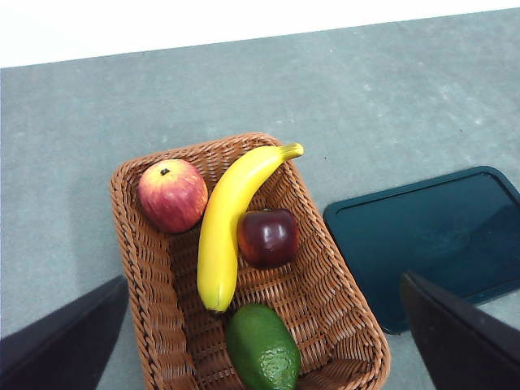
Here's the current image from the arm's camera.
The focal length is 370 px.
Is it the avocado at (x=262, y=349) or the wicker basket at (x=128, y=244) that's farther from the camera? Answer in JSON.

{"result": "wicker basket"}

Grasp planning: width of the dark purple-brown fruit at (x=268, y=237)? (in centimeters) Answer in JSON.

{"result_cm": 6.2}

Now determine: the dark purple-brown fruit at (x=268, y=237) or the dark tray at (x=431, y=236), which is farther from the camera? Answer in JSON.

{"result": "dark tray"}

Give me the range from the camera to the banana at (x=231, y=215). (in centimeters) Answer in JSON.

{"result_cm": 38.7}

Report the depth value at the red apple at (x=172, y=195). (in centimeters) Answer in JSON.

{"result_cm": 36.8}

Width across the red apple at (x=172, y=195), please. (in centimeters) Answer in JSON.

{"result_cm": 6.8}

